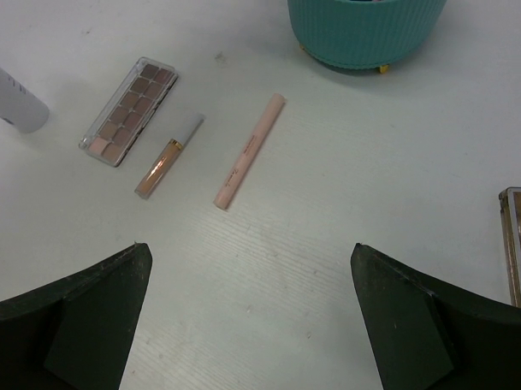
**Question:** how far sideways is the eyeshadow palette at column 129, row 111 from the tool tip
Give it in meters. Digits only. Use signs: + is left.
**Answer:** +0.134

**Question:** gripper pushed 0.44 m where it points... still short of the eyeshadow palette at column 129, row 111? (yes/no)
**Answer:** no

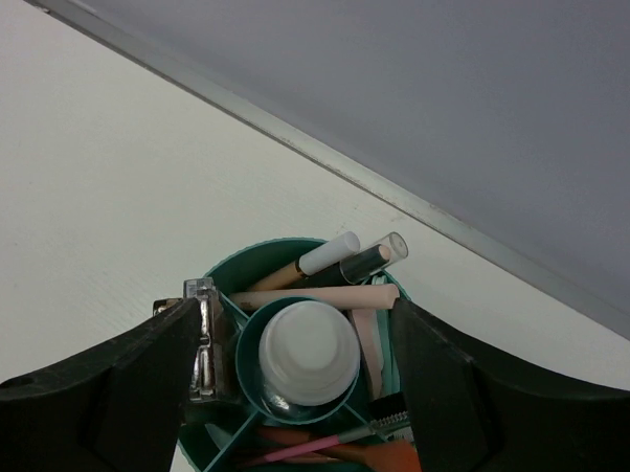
**Question:** how far sideways is the pink stick at column 297, row 450 from the tool tip
Give it in meters. Digits only. Use signs: + is left.
**Answer:** -0.002

**Question:** gripper pushed 0.2 m where it points... still short of the teal cup at column 276, row 256? (yes/no)
**Answer:** no

